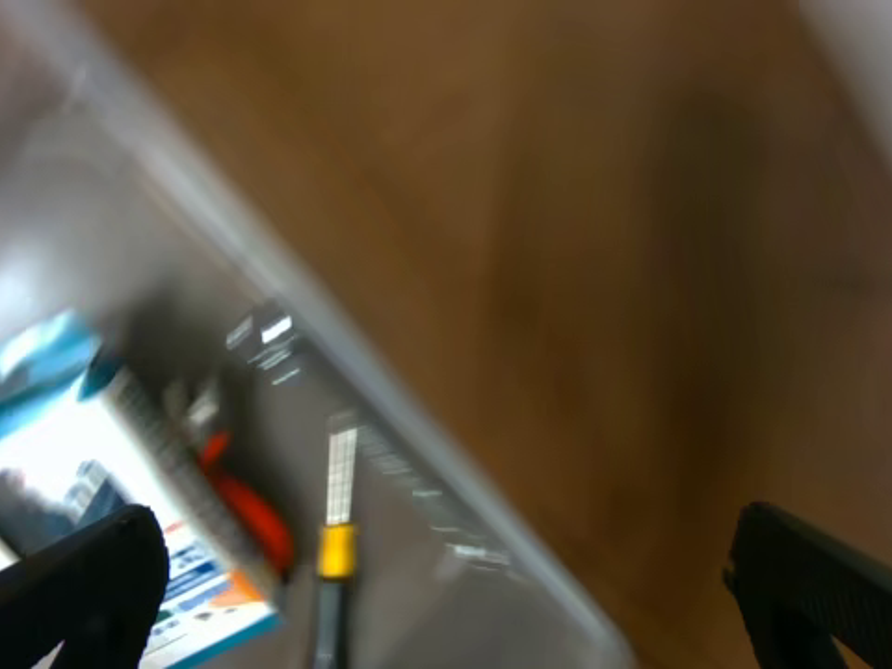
- Before grasping the container located at column 43, row 205, what lateral and vertical alignment move is needed?
- Left by 17.6 centimeters, then up by 1.2 centimeters
- Give the lateral move that would center the gripper on the screwdriver.
- Left by 5.2 centimeters
- Along the direction of approach, how far does the screwdriver lie ahead of the tips?
- 16.2 centimeters
- how much further forward from the jaw tips to the container located at column 43, row 205
- 19.1 centimeters
